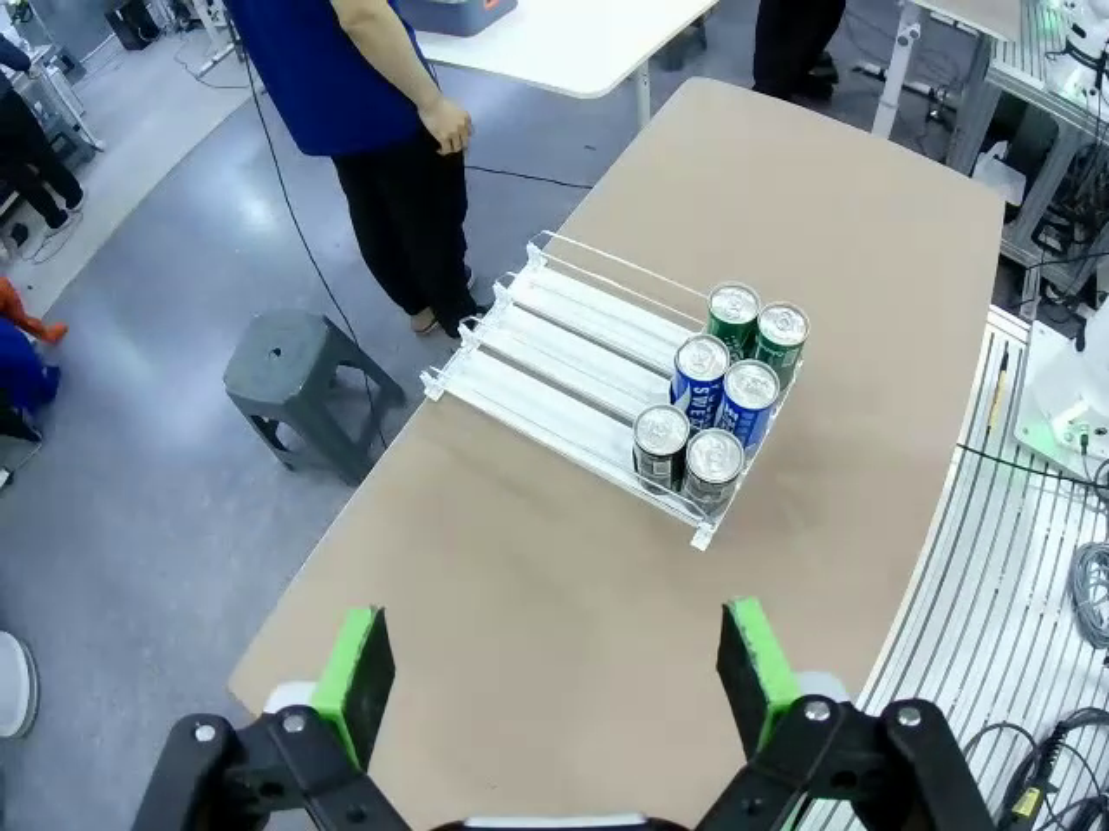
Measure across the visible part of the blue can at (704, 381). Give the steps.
Real size ≈ 4.5 cm
Edges: (675, 376), (722, 385)
Size in the image = sqrt((722 - 675)^2 + (385 - 376)^2) = 48 px
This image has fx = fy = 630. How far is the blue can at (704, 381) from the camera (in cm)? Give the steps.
Depth = focal length * real size / size in the image = 630 * 4.5 / 48 = 59.1 cm
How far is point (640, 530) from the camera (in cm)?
65.2
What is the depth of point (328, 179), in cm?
229.6
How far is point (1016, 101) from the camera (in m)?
1.605
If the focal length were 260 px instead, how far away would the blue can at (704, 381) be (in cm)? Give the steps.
Depth = focal length * real size / size in the image = 260 * 4.5 / 48 = 24.4 cm
